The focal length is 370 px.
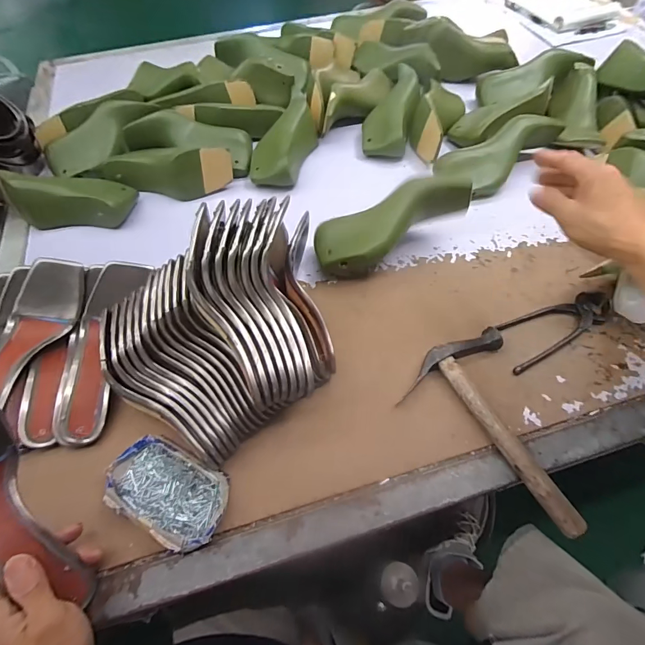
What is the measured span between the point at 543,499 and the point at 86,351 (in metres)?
0.531

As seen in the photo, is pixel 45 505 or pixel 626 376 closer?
pixel 45 505

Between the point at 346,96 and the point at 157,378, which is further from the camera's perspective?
the point at 346,96

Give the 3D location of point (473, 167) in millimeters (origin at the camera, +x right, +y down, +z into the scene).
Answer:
(254, -261, 627)

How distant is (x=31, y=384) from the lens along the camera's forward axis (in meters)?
0.433

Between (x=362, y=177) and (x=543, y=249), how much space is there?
32.9 centimetres

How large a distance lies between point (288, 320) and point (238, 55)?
2.388ft

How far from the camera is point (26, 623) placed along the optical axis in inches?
11.38

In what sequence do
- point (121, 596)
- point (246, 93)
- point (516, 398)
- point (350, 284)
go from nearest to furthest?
point (121, 596)
point (516, 398)
point (350, 284)
point (246, 93)

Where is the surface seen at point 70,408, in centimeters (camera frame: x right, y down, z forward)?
(-28.4, 9.7, 42.0)

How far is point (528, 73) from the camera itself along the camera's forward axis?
738mm

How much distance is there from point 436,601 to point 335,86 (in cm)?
92.8

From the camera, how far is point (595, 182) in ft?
1.111

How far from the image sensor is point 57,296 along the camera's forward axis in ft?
1.531

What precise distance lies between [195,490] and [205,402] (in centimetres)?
9.0

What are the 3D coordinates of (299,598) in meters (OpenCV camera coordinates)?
(-0.049, 0.580, 0.783)

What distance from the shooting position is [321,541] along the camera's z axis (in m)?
0.375

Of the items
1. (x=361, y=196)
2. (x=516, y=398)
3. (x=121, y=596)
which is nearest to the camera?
(x=121, y=596)

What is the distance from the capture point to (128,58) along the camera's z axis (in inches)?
35.35

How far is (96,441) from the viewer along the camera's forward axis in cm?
42.3

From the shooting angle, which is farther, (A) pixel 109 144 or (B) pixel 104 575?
(A) pixel 109 144

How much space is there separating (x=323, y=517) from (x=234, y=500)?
0.312 ft

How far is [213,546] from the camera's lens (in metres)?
0.371
